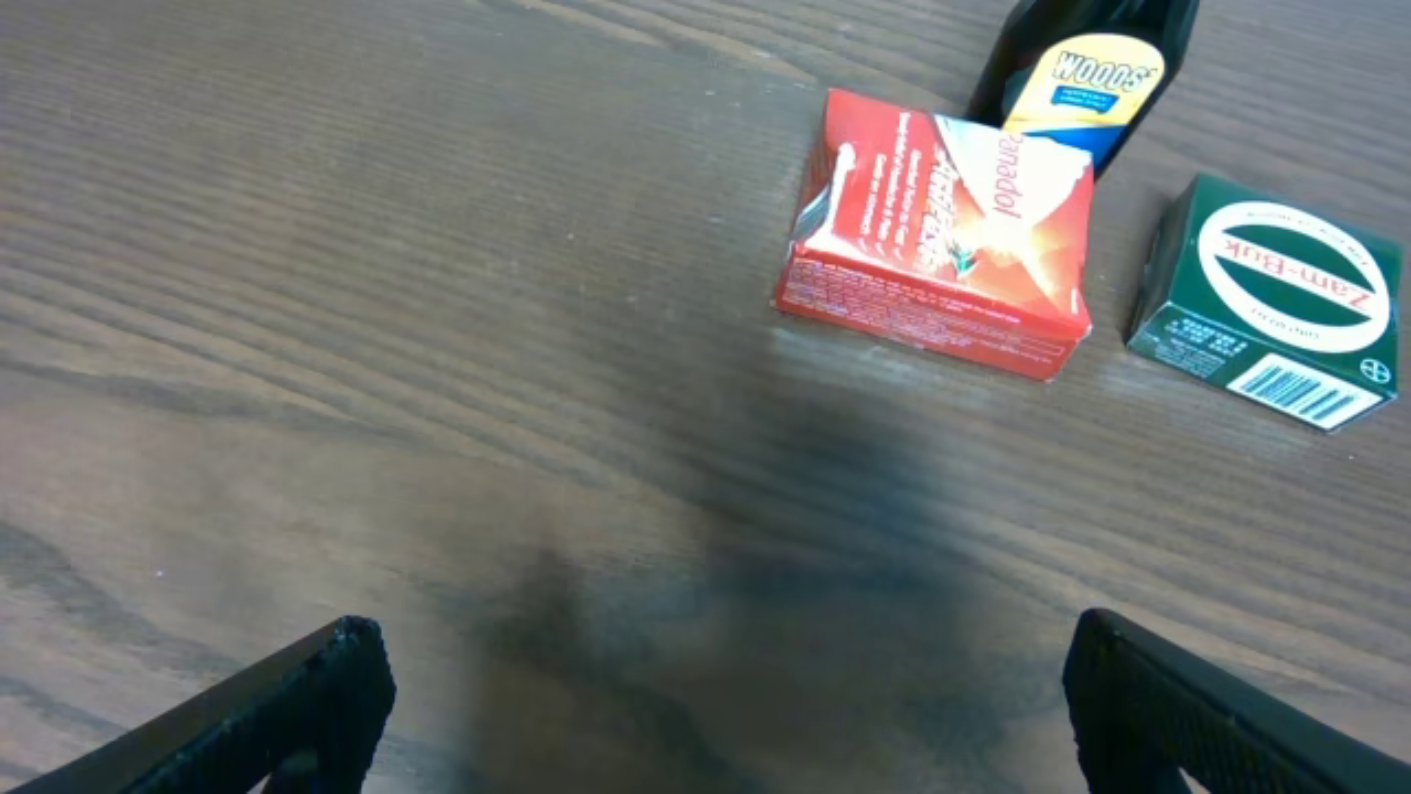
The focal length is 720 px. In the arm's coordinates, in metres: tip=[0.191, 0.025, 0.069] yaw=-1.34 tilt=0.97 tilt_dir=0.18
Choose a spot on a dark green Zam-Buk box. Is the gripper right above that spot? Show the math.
Dark green Zam-Buk box: pixel (1266, 309)
Going straight down, the gripper lands at: (676, 716)
Offset right in the picture ~ 0.166 m
Offset up in the picture ~ 0.108 m
Picture right, in the arm's axes = (cos(yaw), sin(yaw)) = (cos(-1.34), sin(-1.34)) = (0.229, -0.973)
Picture up, in the arm's axes = (-sin(yaw), cos(yaw)) = (0.973, 0.229)
Move = offset right * picture right + offset up * picture up = 0.166 * (0.229, -0.973) + 0.108 * (0.973, 0.229) = (0.143, -0.137) m
New position = tip + move = (0.191, 0.025) + (0.143, -0.137) = (0.334, -0.112) m
Length of the move = sqrt(0.143**2 + (-0.137)**2) = 0.198 m
Lined up (within 0.02 m)? 0.198 >= 0.02, so no
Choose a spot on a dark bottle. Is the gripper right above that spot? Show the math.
Dark bottle: pixel (1090, 54)
Going straight down, the gripper lands at: (676, 716)
Offset right in the picture ~ 0.109 m
Offset up in the picture ~ 0.167 m
Picture right, in the arm's axes = (cos(yaw), sin(yaw)) = (cos(-1.34), sin(-1.34)) = (0.229, -0.973)
Picture up, in the arm's axes = (-sin(yaw), cos(yaw)) = (0.973, 0.229)
Move = offset right * picture right + offset up * picture up = 0.109 * (0.229, -0.973) + 0.167 * (0.973, 0.229) = (0.187, -0.068) m
New position = tip + move = (0.191, 0.025) + (0.187, -0.068) = (0.378, -0.043) m
Length of the move = sqrt(0.187**2 + (-0.068)**2) = 0.199 m
Lined up (within 0.02 m)? 0.199 >= 0.02, so no
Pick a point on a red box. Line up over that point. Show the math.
Red box: pixel (938, 245)
Going straight down, the gripper lands at: (676, 716)
Offset right in the picture ~ 0.068 m
Offset up in the picture ~ 0.119 m
Picture right, in the arm's axes = (cos(yaw), sin(yaw)) = (cos(-1.34), sin(-1.34)) = (0.229, -0.973)
Picture up, in the arm's axes = (-sin(yaw), cos(yaw)) = (0.973, 0.229)
Move = offset right * picture right + offset up * picture up = 0.068 * (0.229, -0.973) + 0.119 * (0.973, 0.229) = (0.131, -0.039) m
New position = tip + move = (0.191, 0.025) + (0.131, -0.039) = (0.322, -0.014) m
Length of the move = sqrt(0.131**2 + (-0.039)**2) = 0.137 m
Lined up to begin with (within 0.02 m)? 0.137 >= 0.02, so no
